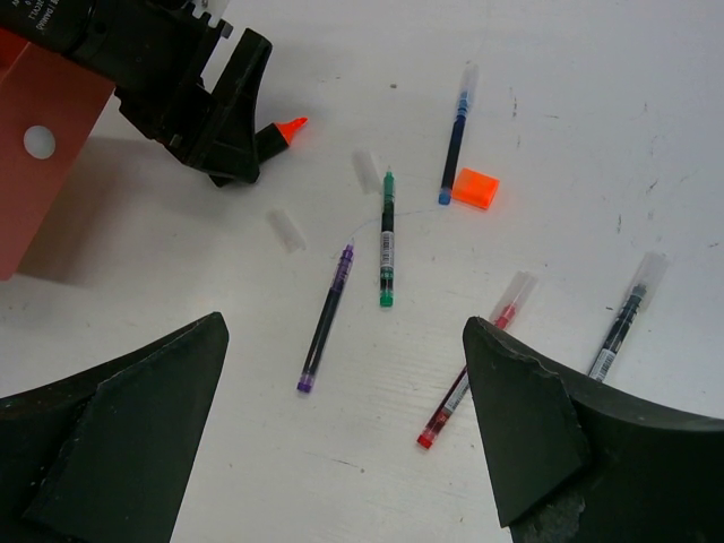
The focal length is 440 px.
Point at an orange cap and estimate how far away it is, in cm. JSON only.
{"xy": [476, 189], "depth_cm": 34.6}
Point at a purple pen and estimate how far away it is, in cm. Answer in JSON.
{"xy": [306, 385], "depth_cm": 30.6}
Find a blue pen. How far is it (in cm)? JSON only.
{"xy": [471, 72], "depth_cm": 40.5}
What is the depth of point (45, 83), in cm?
29.4
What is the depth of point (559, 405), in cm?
8.0
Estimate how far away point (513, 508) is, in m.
0.103
